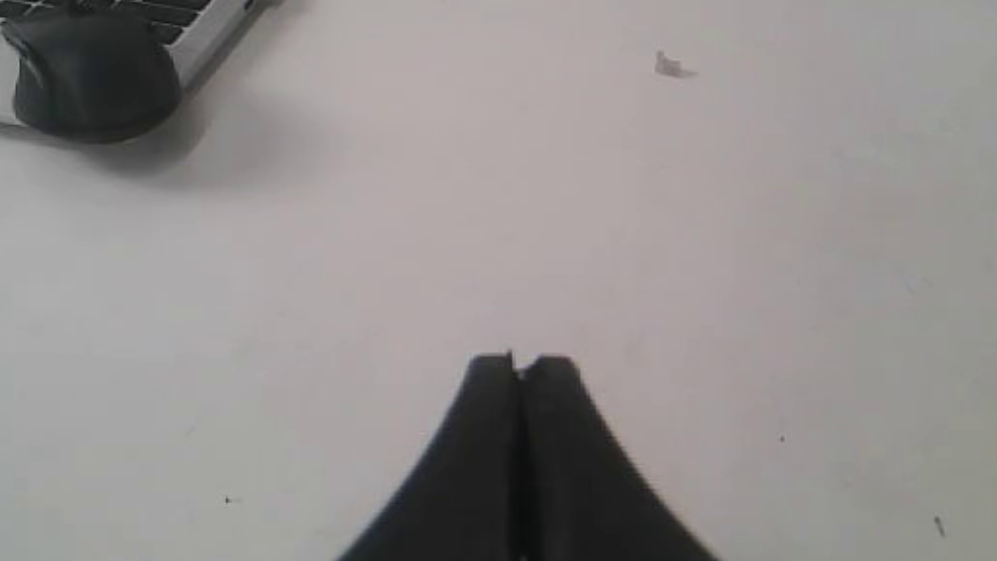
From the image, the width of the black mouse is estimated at 2.7 inches.
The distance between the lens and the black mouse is 16.6 inches.
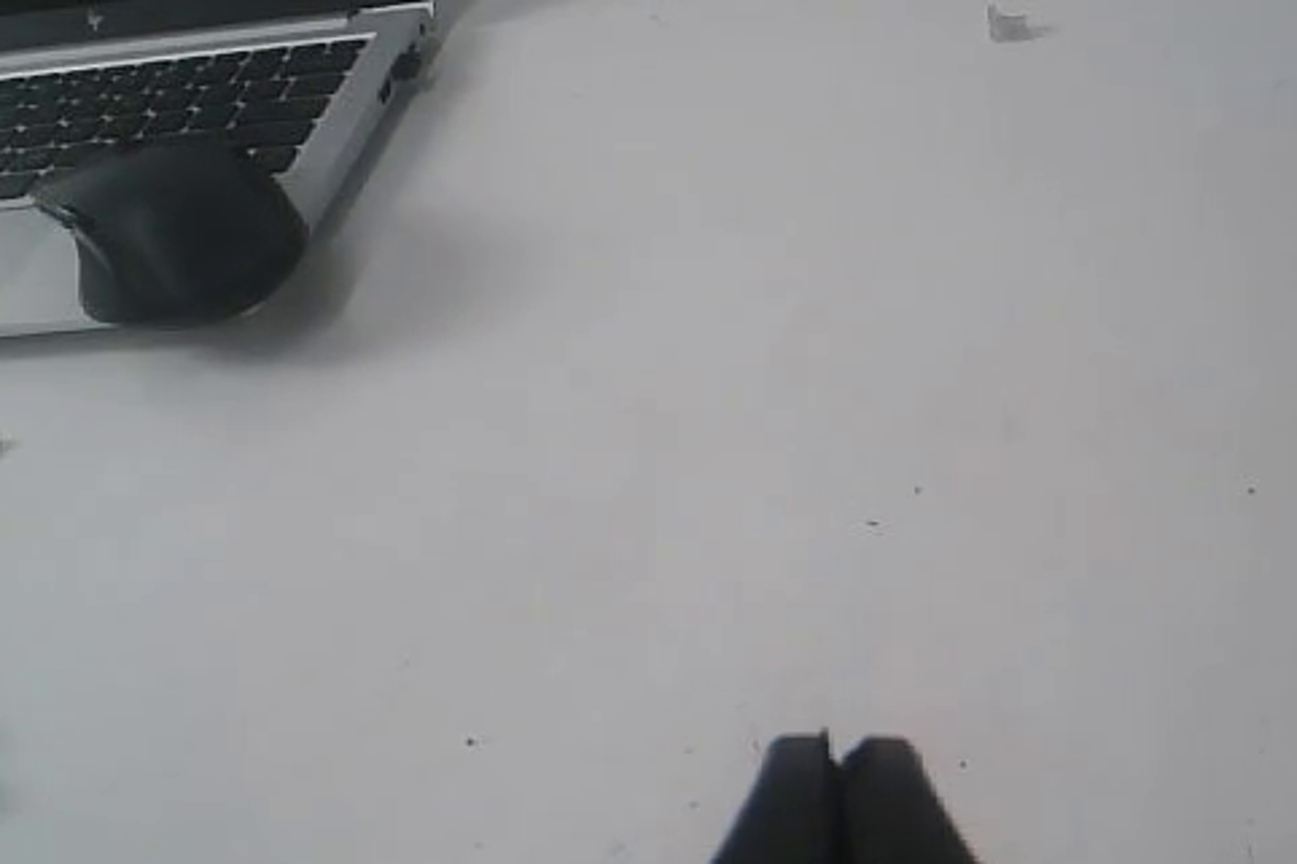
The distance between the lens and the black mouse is 15.0 inches.
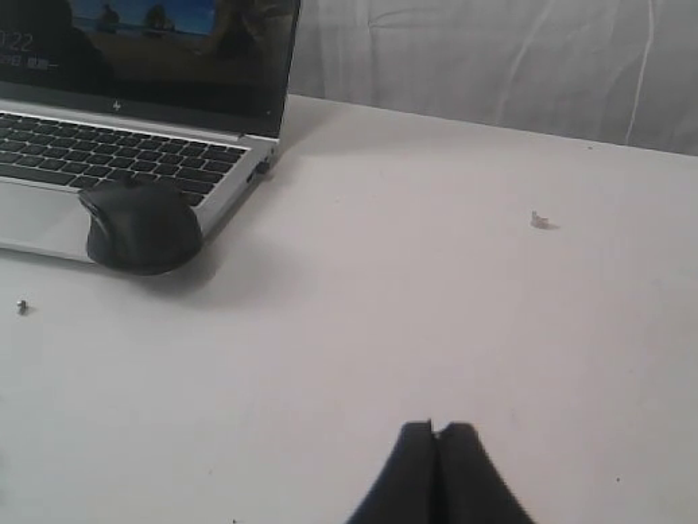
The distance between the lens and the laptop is 23.8 inches.
